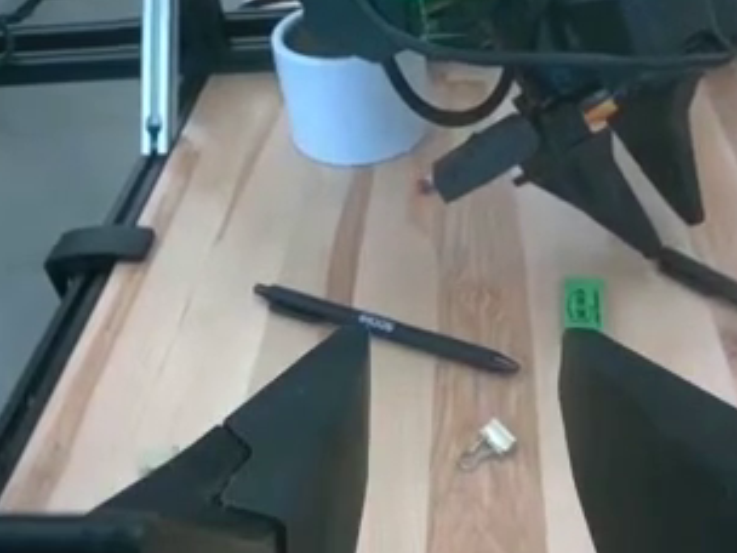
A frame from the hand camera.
What is the distance between pixel column 396, row 459 and pixel column 333, row 340, measured point to point (millimetres)? Just the number. 251
Farther one, pixel column 333, row 340 or pixel column 233, row 304? pixel column 233, row 304
Is pixel column 549, row 78 farther from the camera than pixel column 287, row 226? Reply YES or NO. NO
